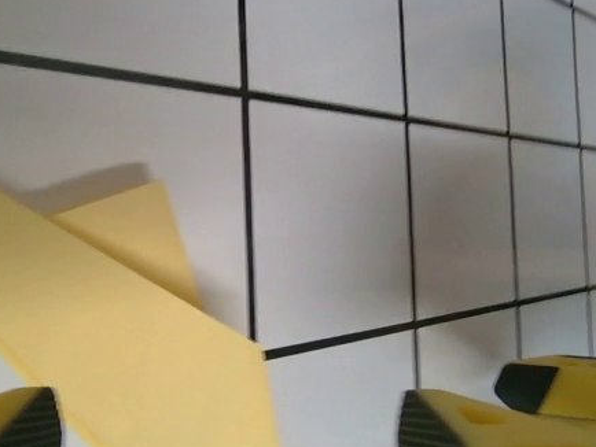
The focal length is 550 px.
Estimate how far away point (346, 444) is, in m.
0.231
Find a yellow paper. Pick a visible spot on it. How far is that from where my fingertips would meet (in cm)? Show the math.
Where the fingertips would meet: at (229, 413), depth ≈ 9.4 cm
Yellow paper: at (164, 390), depth ≈ 17.1 cm
Ahead = object depth - fingertip depth = 17.1 - 9.4 = 7.7 cm
Right of the fingertips ≈ -1.9 cm
Down from the fingertips ≈ 2.1 cm
Total distance = √(ahead² + right² + down²) = √(7.7² + (-1.9)² + 2.1²) = 8.2 cm
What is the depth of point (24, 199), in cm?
15.8
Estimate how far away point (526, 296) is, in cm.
32.7
